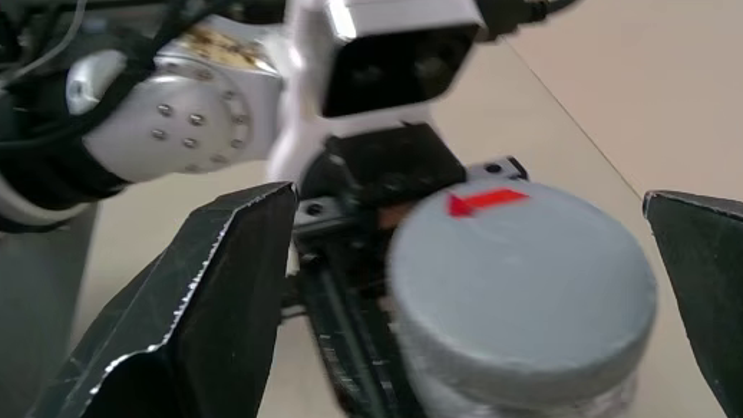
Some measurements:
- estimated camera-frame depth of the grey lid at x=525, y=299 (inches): 4
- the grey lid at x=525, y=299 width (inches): 2
